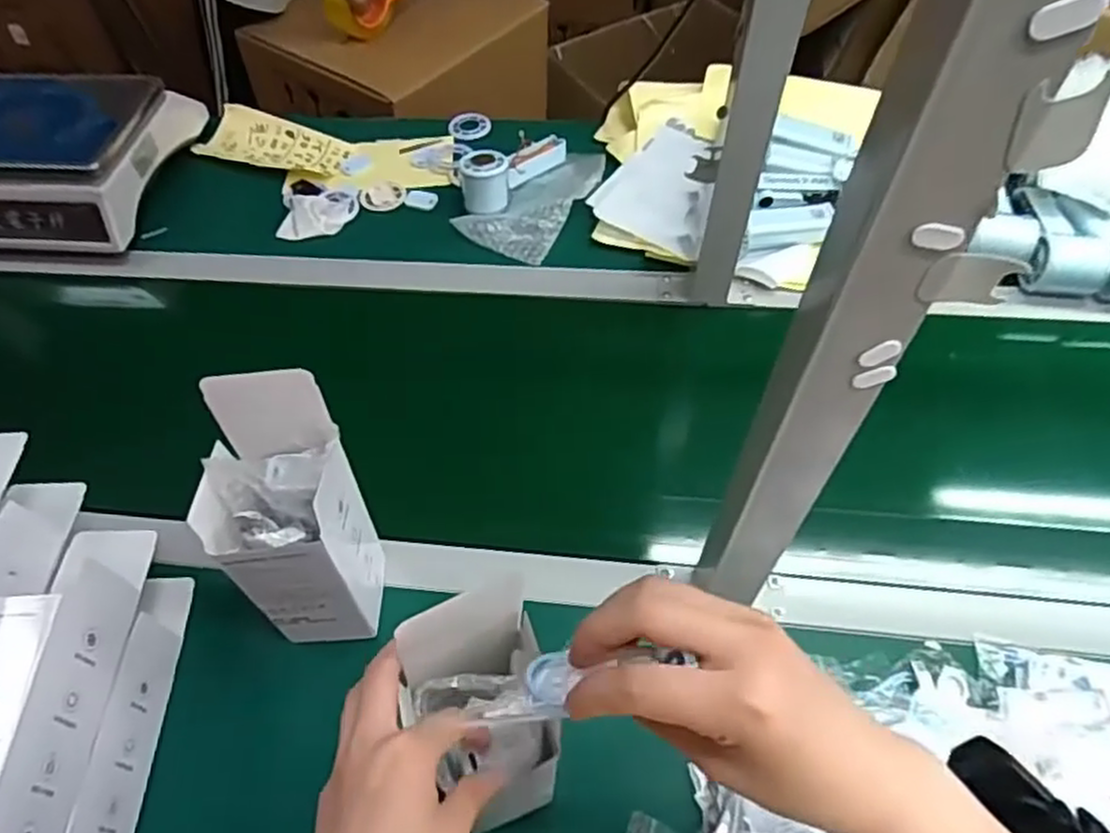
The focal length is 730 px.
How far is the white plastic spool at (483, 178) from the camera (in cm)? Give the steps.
Edge pixels: (483, 150), (483, 215)
Real size ≈ 7.7 cm
Size in the image = 215 - 150 = 65 px
Distance = focal length * real size / size in the image = 730 * 7.7 / 65 = 86.5 cm
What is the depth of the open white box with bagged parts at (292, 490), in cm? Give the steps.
Edge pixels: (226, 374), (323, 642)
Real size ≈ 20.1 cm
Size in the image = sqrt((323 - 226)^2 + (642 - 374)^2) = 285 px
Distance = focal length * real size / size in the image = 730 * 20.1 / 285 = 51.5 cm
